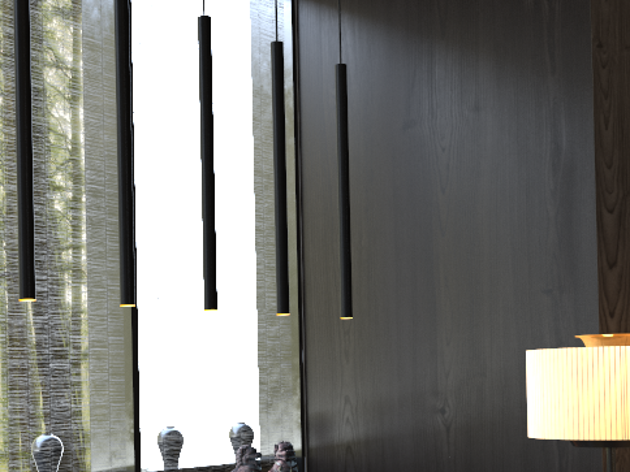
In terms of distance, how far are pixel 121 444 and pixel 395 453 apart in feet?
5.71

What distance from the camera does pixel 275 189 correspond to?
538cm

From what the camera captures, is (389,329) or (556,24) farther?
(389,329)

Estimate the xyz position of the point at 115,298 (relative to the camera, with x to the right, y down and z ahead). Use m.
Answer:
(-1.07, 0.33, 6.14)

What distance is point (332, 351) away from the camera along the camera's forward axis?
23.7ft

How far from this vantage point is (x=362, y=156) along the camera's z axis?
722 centimetres

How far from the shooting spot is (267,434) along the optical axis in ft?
24.3

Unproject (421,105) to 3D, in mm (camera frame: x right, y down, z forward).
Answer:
(620, -757, 7010)

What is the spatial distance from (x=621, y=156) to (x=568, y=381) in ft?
2.41

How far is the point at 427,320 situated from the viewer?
684cm

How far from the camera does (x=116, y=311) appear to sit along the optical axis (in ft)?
20.4

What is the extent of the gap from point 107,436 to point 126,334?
57 centimetres

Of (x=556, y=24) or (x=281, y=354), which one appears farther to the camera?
(x=281, y=354)

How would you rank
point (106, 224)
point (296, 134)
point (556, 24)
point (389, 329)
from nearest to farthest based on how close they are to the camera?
1. point (106, 224)
2. point (556, 24)
3. point (389, 329)
4. point (296, 134)

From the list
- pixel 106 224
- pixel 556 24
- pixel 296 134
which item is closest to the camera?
pixel 106 224

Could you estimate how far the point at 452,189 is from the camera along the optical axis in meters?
6.83

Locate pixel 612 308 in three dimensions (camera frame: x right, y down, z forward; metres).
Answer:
(0.77, 0.19, 3.04)

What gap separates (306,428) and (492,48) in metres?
2.55

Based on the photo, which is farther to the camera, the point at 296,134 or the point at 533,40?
the point at 296,134

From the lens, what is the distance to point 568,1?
21.4ft

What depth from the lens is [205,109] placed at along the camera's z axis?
16.4ft

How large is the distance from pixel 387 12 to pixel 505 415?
2.54 m

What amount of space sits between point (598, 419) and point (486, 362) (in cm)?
404
